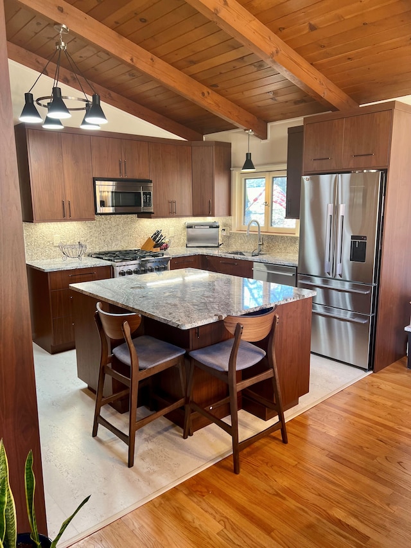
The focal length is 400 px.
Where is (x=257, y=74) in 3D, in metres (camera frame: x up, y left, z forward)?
(2.01, -0.53, 4.05)

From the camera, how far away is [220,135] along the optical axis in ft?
19.3

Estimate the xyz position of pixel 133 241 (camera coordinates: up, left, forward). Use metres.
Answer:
(0.45, 0.99, 5.55)

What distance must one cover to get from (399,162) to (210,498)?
10.3 ft

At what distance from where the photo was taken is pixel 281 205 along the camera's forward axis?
533cm

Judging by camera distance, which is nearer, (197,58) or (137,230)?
(197,58)

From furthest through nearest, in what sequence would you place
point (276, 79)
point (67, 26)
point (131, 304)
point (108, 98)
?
point (108, 98) → point (276, 79) → point (67, 26) → point (131, 304)

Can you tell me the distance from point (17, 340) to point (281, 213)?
14.0 feet

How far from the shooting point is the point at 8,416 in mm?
1604

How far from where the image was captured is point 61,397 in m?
3.31

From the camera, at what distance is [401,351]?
13.7 ft

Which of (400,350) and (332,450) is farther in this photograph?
(400,350)

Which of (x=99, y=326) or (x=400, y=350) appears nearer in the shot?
(x=99, y=326)

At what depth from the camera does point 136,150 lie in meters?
5.08

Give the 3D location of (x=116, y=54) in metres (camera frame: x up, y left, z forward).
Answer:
(2.00, 0.81, 3.68)

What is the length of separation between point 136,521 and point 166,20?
3.65 m

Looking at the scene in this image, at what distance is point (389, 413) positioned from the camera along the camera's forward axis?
306 cm

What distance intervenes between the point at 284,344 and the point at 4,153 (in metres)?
2.14

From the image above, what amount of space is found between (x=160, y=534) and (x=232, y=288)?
5.50ft

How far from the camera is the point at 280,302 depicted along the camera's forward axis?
2.70m

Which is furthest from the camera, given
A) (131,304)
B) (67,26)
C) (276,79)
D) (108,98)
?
(108,98)

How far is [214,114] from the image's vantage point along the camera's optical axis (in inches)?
197

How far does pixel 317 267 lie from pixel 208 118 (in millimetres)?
2656
